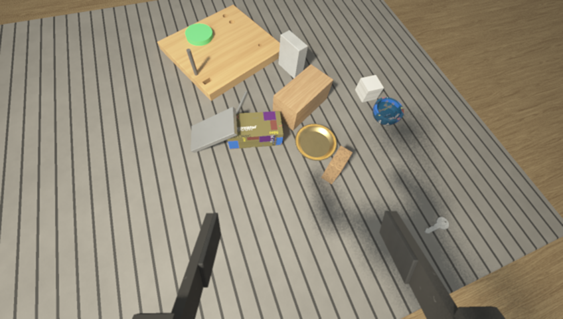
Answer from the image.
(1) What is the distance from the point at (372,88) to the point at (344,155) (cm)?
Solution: 17.0cm
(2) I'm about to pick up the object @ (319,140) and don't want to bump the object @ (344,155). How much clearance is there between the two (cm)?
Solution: 0.5cm
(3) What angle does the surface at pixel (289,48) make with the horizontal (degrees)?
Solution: 90°
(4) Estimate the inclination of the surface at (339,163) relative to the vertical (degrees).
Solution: 90°
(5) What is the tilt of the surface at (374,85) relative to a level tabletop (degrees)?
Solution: 0°
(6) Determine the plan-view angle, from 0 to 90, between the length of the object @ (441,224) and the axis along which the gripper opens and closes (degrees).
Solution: 14°
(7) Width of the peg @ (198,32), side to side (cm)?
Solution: 5.2cm
